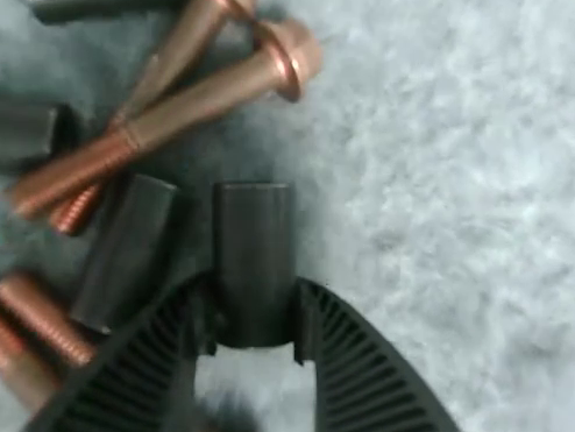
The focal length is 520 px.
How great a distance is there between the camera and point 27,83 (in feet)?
0.393

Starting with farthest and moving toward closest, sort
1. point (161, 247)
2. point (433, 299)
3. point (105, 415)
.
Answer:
point (433, 299), point (161, 247), point (105, 415)

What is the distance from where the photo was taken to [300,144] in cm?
12.9

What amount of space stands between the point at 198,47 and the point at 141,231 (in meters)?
0.043

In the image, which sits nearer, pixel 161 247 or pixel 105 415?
pixel 105 415

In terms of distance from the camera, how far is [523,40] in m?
0.138

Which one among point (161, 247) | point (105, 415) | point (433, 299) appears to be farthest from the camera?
point (433, 299)

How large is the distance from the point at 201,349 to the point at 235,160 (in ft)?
0.147

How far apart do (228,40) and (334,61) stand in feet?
0.088

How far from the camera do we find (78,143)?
12.1 centimetres

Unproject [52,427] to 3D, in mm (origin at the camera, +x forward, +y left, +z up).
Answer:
(78, 34, -31)

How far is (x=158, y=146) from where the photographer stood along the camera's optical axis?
111 millimetres

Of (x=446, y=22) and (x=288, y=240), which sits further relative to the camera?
(x=446, y=22)

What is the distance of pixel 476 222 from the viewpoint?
135mm

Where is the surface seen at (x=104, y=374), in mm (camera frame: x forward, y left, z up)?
(89, 31, -26)

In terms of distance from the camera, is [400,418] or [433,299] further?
[433,299]

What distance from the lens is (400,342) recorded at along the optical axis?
0.131 m

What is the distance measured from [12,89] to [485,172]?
0.383 ft

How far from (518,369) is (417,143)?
0.062 m

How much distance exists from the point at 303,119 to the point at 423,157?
3.2 cm

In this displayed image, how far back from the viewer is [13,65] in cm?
11.9

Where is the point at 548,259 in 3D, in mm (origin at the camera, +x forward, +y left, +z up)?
(137, -68, -11)

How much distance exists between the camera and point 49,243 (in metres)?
0.121
